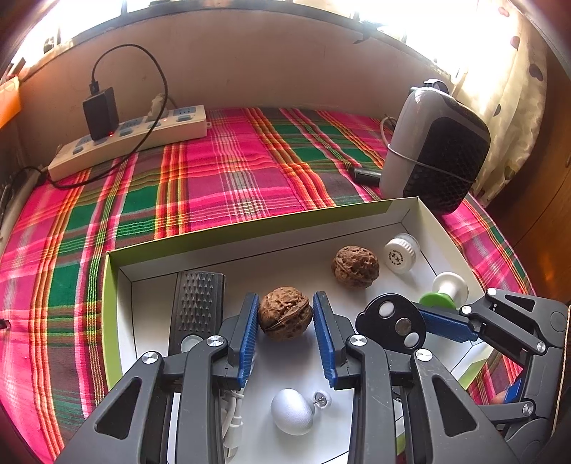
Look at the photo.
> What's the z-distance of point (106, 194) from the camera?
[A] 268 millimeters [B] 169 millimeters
B
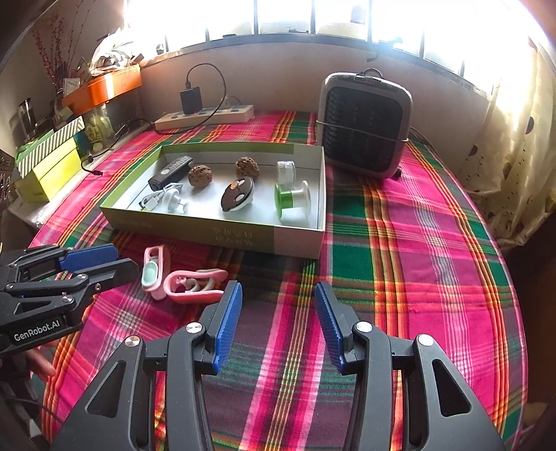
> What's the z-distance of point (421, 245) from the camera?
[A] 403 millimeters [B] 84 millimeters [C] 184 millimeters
C
